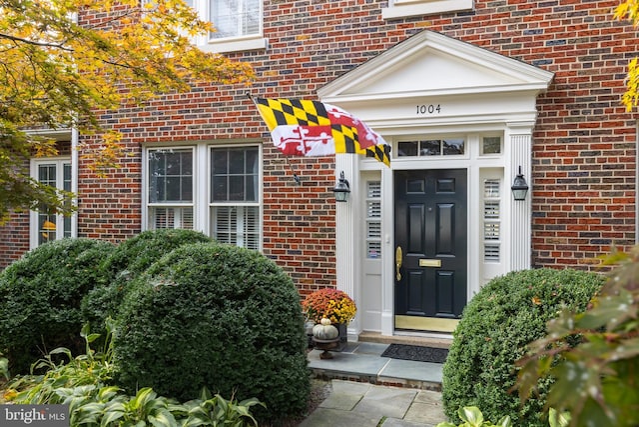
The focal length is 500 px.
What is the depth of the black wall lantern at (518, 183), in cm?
561.3
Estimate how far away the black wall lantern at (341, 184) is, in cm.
637.9
